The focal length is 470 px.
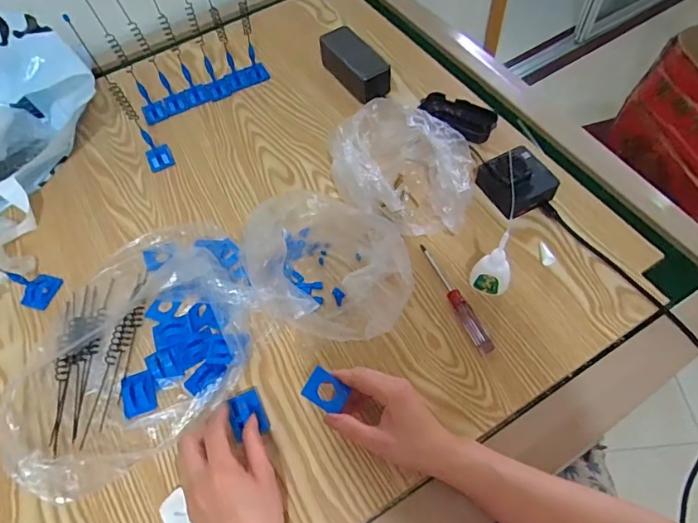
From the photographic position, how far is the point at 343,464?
0.464 meters

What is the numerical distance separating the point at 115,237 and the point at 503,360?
1.678 feet

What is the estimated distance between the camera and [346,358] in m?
0.518

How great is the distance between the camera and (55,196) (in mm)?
675

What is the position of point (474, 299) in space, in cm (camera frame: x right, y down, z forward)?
(14.4, 4.4, 54.0)

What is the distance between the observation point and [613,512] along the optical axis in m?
0.384

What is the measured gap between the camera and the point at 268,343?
1.738 ft

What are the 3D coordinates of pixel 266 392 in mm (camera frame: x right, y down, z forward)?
(-89, 141, 505)

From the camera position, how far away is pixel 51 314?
22.51 inches

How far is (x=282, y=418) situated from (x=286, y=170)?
1.121ft

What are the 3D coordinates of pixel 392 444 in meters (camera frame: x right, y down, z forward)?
(0.038, 0.160, 0.408)

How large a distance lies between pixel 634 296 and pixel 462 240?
0.652 feet

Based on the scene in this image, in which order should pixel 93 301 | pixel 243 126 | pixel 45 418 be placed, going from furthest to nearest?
pixel 243 126 → pixel 93 301 → pixel 45 418

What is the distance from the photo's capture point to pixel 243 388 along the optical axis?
508 millimetres

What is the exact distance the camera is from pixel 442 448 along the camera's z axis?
42.0 centimetres

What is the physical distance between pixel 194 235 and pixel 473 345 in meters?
0.373

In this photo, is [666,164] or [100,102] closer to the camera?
[100,102]

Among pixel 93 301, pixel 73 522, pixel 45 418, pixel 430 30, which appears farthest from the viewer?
pixel 430 30

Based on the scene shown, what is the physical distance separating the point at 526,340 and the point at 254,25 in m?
0.723

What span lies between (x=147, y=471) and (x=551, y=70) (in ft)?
6.475

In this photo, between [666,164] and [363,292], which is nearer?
[363,292]

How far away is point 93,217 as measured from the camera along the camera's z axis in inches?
25.57

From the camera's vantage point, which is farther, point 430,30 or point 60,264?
point 430,30
